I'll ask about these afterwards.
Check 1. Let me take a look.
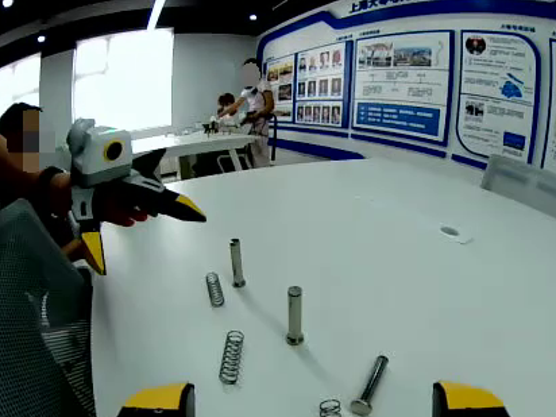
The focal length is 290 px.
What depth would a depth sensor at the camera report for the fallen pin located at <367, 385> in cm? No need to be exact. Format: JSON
{"answer_cm": 18}
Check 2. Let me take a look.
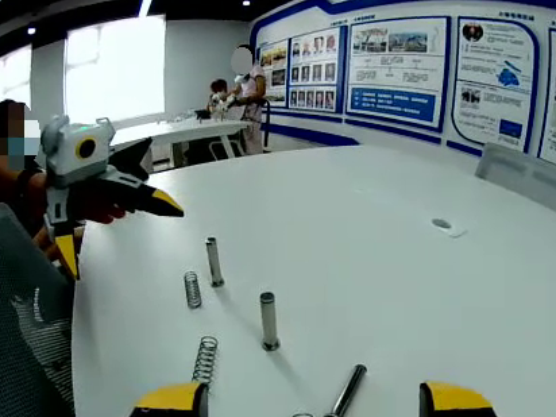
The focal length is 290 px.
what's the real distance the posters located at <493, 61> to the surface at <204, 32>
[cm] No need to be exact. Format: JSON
{"answer_cm": 410}
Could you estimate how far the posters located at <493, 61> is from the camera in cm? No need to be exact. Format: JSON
{"answer_cm": 143}
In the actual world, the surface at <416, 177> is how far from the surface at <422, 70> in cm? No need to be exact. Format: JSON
{"answer_cm": 181}
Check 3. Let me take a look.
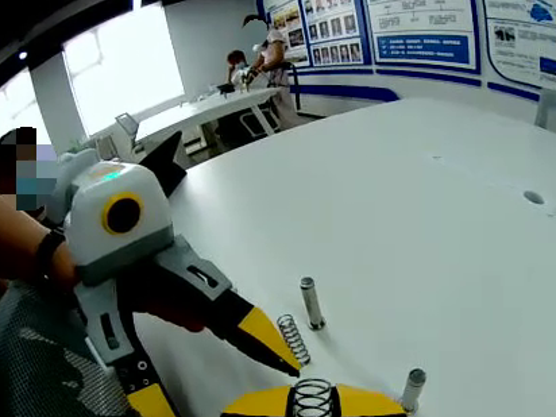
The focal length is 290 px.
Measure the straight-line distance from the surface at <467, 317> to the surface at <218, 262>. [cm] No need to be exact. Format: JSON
{"answer_cm": 30}
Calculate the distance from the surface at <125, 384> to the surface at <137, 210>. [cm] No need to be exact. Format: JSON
{"answer_cm": 10}
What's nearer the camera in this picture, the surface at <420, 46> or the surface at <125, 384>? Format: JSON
{"answer": "surface at <125, 384>"}
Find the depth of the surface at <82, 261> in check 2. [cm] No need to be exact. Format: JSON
{"answer_cm": 38}
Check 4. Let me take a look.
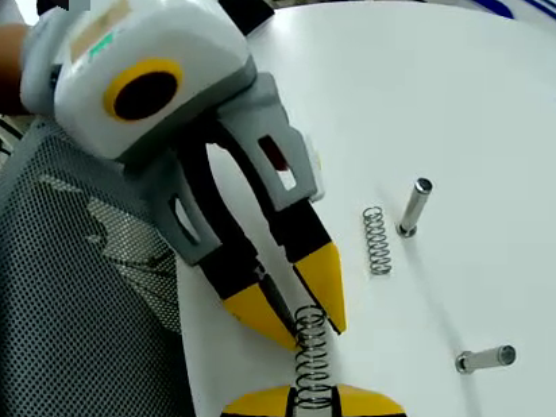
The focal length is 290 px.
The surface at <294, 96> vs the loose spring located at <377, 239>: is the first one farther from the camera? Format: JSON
{"answer": true}
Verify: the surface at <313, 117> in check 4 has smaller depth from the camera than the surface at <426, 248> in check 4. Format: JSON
{"answer": false}
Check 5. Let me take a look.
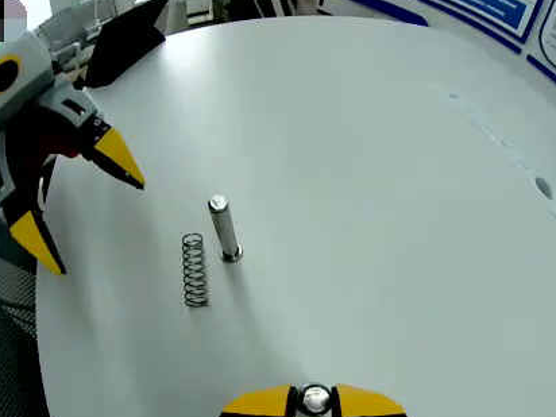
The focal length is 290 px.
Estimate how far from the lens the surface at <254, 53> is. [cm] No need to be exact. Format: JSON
{"answer_cm": 44}
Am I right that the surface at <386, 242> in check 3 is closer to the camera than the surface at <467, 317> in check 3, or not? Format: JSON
{"answer": false}
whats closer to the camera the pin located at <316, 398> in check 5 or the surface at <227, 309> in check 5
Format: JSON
{"answer": "pin located at <316, 398> in check 5"}
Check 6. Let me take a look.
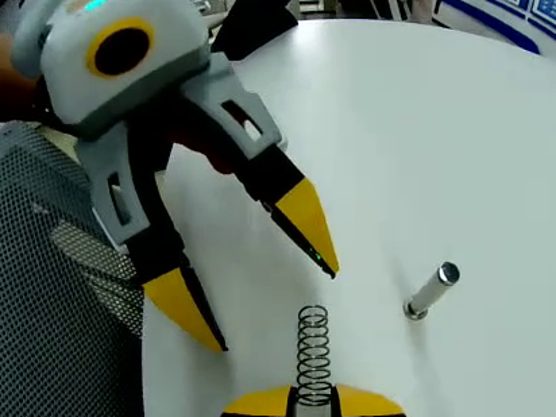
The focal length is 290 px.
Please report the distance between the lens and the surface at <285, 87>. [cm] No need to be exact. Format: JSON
{"answer_cm": 34}
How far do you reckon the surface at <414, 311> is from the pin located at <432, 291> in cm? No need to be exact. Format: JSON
{"answer_cm": 4}
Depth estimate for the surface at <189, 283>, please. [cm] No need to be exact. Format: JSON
{"answer_cm": 12}
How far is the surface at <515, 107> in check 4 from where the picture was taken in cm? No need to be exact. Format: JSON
{"answer_cm": 28}
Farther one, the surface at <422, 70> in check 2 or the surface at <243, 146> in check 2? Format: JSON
{"answer": "surface at <243, 146> in check 2"}
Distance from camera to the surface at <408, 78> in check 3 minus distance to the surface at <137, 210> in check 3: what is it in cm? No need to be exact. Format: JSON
{"answer_cm": 211}
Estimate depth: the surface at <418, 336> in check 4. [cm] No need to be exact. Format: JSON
{"answer_cm": 16}
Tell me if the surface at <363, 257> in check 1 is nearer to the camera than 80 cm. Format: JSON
{"answer": true}
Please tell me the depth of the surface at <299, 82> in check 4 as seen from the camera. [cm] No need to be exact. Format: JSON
{"answer_cm": 35}
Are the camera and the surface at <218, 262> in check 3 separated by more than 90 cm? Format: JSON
{"answer": false}
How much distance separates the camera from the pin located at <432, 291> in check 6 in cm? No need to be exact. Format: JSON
{"answer_cm": 12}
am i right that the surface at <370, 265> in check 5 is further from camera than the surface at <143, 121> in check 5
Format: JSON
{"answer": false}
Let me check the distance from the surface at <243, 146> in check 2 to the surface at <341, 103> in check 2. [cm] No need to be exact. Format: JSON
{"answer_cm": 117}
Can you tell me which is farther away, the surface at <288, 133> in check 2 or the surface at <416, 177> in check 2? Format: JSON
{"answer": "surface at <288, 133> in check 2"}
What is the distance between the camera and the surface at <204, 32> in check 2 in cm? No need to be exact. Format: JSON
{"answer_cm": 394}
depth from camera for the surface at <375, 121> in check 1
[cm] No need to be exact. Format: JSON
{"answer_cm": 266}
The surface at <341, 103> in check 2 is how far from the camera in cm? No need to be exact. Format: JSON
{"answer_cm": 295}
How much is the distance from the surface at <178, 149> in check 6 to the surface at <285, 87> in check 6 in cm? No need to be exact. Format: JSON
{"answer_cm": 15}
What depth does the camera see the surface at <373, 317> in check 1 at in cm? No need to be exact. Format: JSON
{"answer_cm": 27}
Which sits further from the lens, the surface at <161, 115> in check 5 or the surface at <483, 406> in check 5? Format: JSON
{"answer": "surface at <161, 115> in check 5"}
